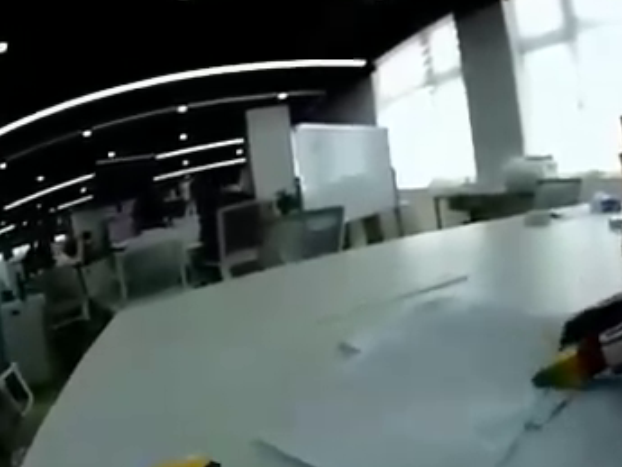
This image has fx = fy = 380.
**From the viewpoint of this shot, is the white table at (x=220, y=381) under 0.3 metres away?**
No

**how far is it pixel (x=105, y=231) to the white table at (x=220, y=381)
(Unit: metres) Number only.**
3.08

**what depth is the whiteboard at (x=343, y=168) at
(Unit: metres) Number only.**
2.34

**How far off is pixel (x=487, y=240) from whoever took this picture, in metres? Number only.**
1.00

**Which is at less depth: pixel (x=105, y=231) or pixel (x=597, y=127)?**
pixel (x=597, y=127)

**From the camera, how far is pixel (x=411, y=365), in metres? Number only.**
0.36

